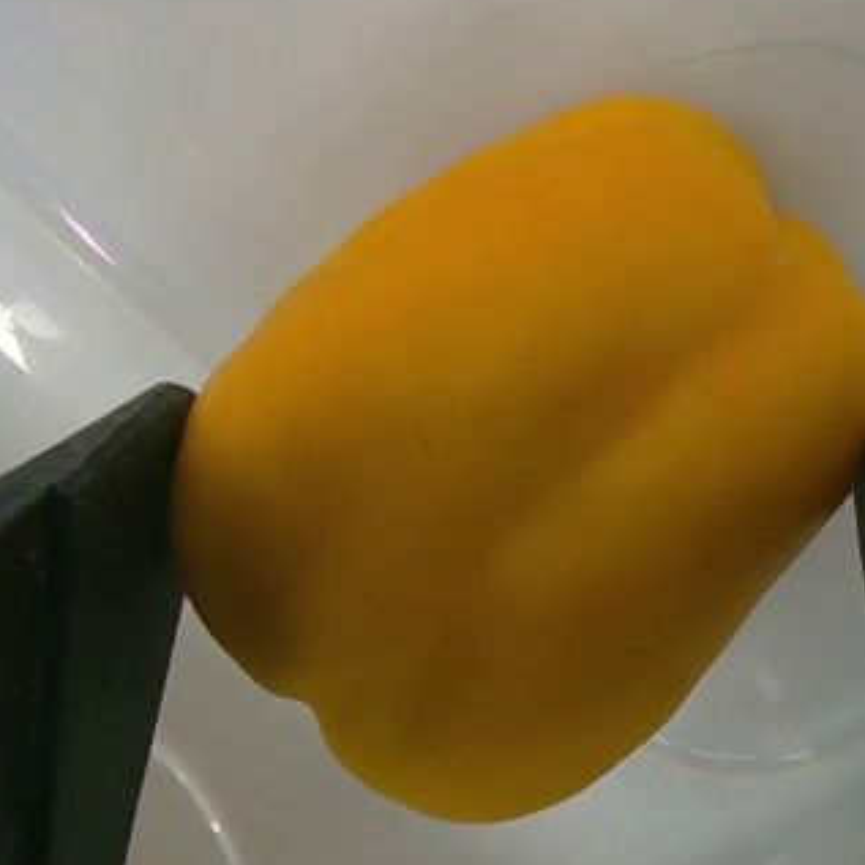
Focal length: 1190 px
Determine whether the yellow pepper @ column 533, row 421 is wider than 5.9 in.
No.

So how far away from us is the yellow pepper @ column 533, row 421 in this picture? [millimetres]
121

